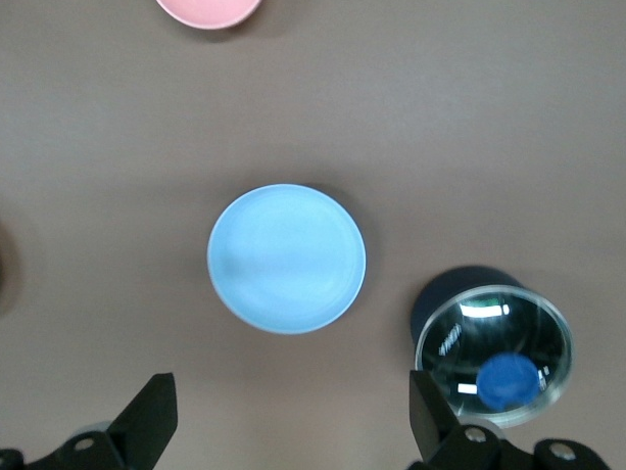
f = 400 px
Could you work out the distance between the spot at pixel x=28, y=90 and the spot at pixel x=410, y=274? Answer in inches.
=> 21.3 inches
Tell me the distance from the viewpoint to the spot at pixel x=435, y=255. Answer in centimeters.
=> 49.7 centimeters
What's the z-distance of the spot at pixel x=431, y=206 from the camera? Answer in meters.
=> 0.483 meters
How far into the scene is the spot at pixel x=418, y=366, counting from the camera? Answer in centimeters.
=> 43.0 centimeters
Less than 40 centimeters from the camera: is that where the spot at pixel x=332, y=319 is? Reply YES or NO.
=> NO
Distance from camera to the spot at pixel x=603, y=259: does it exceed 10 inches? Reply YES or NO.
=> YES
